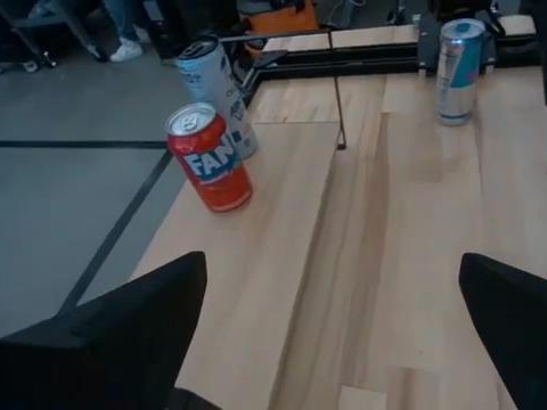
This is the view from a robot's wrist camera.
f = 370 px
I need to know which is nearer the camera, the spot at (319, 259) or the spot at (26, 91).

The spot at (319, 259).

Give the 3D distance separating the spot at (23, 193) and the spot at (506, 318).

Roughly 2.642 m.

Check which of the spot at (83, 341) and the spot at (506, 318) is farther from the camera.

The spot at (506, 318).

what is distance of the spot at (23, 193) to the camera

Roughly 2.261 m.

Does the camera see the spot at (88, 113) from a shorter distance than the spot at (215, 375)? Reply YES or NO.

NO.

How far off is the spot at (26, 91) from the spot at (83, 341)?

Roughly 3.911 m.

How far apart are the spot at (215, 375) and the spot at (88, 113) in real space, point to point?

Roughly 2.839 m.

